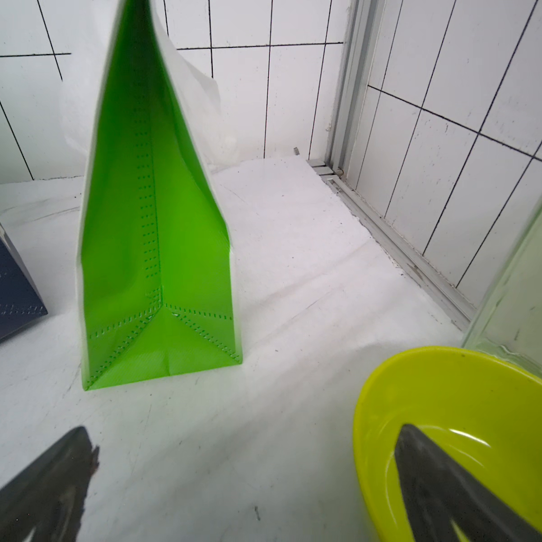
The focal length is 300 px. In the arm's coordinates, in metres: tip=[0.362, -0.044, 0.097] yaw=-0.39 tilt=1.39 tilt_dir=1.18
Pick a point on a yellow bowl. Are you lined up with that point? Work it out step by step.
Yellow bowl: pixel (537, 448)
Going straight down, the gripper lands at: (240, 531)
Offset right in the picture ~ 0.140 m
Offset up in the picture ~ 0.022 m
Picture right, in the arm's axes = (cos(yaw), sin(yaw)) = (cos(-0.39), sin(-0.39)) = (0.925, -0.380)
Picture up, in the arm's axes = (-sin(yaw), cos(yaw)) = (0.380, 0.925)
Move = offset right * picture right + offset up * picture up = 0.140 * (0.925, -0.380) + 0.022 * (0.380, 0.925) = (0.138, -0.033) m
Goal = tip + move = (0.362, -0.044) + (0.138, -0.033) = (0.500, -0.077) m
Distance to move = sqrt(0.138**2 + (-0.033)**2) = 0.142 m
Lined up (within 0.02 m)? 0.142 >= 0.02, so no
